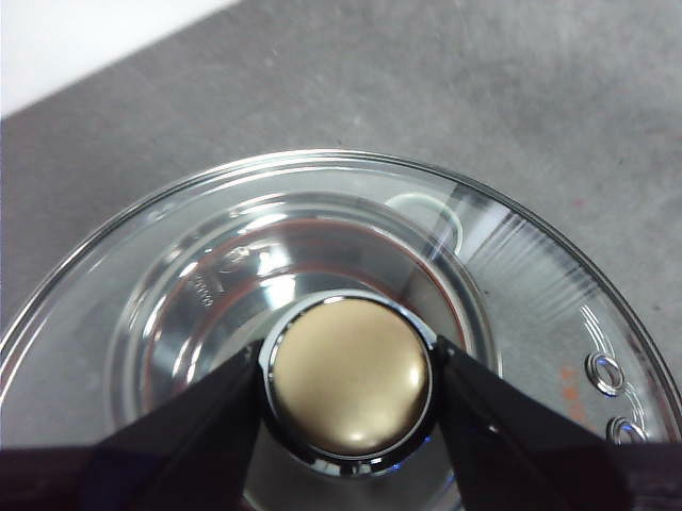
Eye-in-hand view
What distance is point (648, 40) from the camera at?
69.1 cm
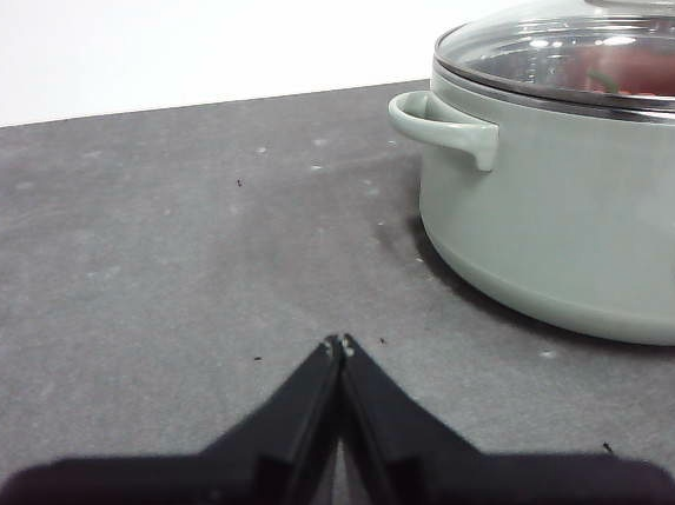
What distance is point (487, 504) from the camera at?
5.2 cm
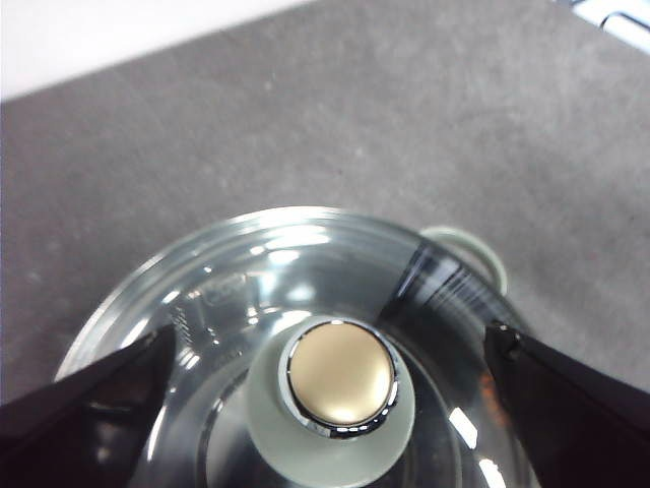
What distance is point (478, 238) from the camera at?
48.0 cm
